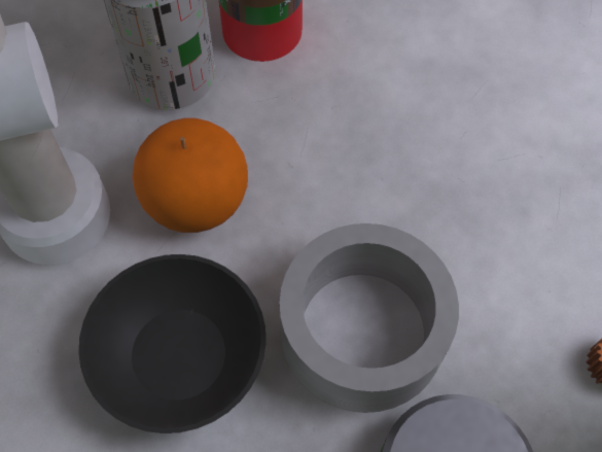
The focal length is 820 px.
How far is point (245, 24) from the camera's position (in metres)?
0.570

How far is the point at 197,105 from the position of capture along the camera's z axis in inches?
23.09

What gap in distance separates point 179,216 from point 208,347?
8.2 cm

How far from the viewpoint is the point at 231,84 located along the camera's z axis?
0.595 m

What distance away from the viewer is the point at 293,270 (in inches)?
18.83

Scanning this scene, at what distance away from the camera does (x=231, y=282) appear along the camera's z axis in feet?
1.631

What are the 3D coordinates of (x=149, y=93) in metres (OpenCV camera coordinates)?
(-0.104, -0.091, 0.563)

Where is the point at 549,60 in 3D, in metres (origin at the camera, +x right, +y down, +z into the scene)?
(0.181, -0.121, 0.606)

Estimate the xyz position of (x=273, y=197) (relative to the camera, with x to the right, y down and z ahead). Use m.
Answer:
(-0.019, -0.019, 0.554)

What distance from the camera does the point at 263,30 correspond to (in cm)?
57.3

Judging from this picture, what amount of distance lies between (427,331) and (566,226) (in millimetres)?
128

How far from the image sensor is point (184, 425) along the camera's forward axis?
0.456m

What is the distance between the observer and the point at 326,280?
1.703 feet

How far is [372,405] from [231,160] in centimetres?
16.8

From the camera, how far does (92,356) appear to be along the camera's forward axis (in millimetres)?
478
